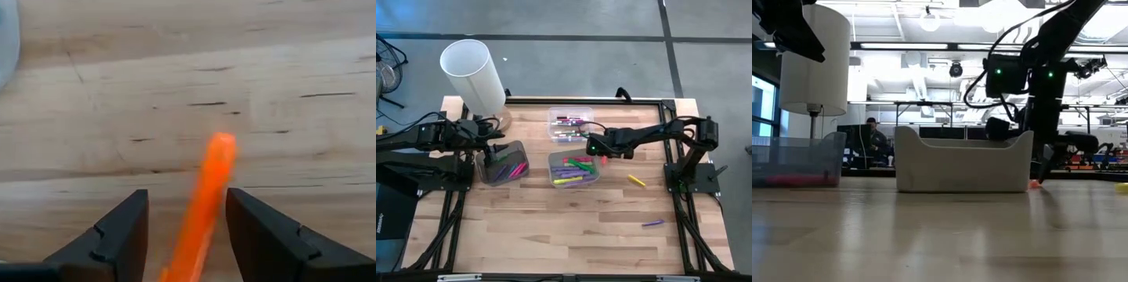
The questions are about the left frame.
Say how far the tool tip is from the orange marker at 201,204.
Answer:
0.7 centimetres
